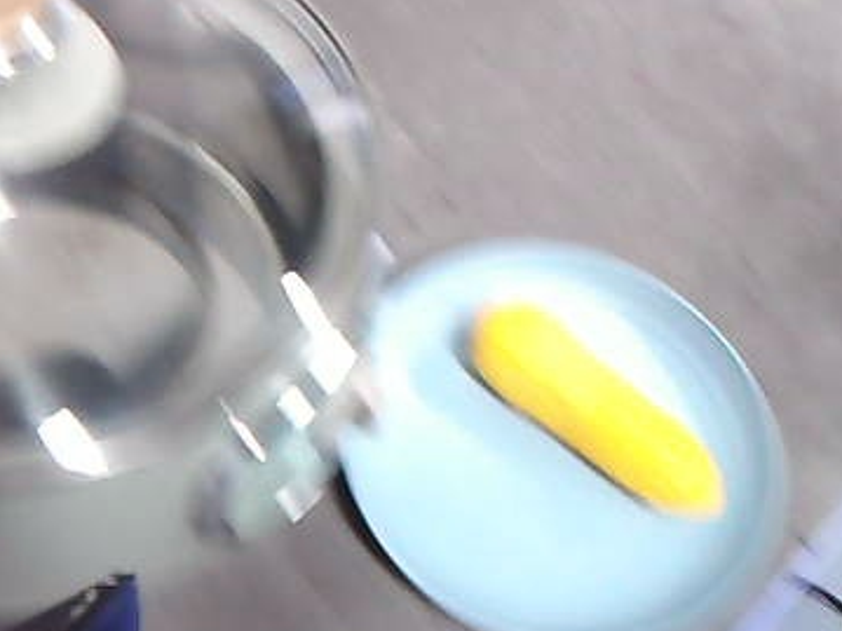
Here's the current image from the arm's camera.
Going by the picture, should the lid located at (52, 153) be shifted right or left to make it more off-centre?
left
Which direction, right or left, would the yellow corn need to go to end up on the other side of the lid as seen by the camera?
left
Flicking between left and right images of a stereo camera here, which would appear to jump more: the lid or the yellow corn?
the lid
